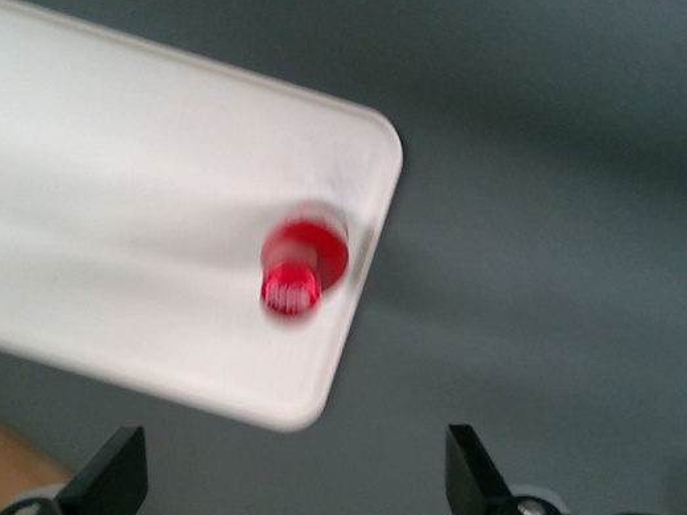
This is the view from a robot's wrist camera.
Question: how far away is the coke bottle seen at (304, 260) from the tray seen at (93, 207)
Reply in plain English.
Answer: Estimated: 24.6 centimetres.

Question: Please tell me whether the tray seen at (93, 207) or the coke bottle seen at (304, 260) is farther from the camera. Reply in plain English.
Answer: The tray is further.

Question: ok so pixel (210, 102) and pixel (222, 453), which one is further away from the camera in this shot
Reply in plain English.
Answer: The more distant is pixel (222, 453).

